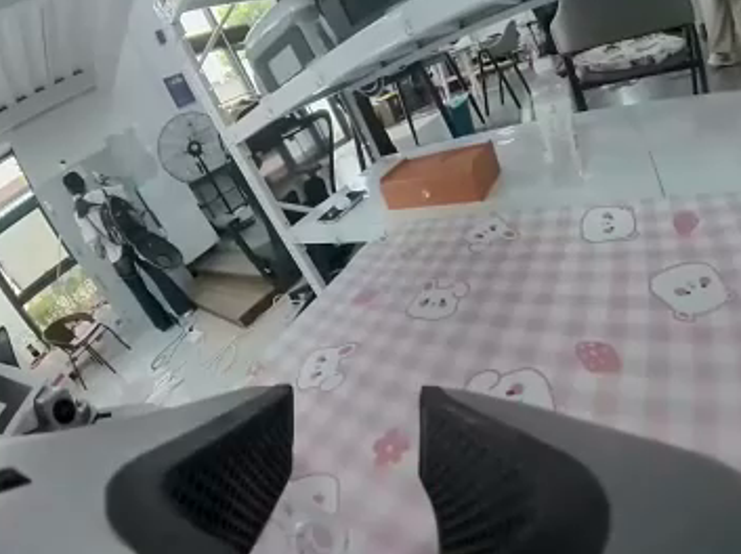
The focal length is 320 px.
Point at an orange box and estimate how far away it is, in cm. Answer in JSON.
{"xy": [464, 175], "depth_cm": 60.2}
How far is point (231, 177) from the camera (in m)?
3.82
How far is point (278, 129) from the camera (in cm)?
115.8
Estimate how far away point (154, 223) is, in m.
3.19
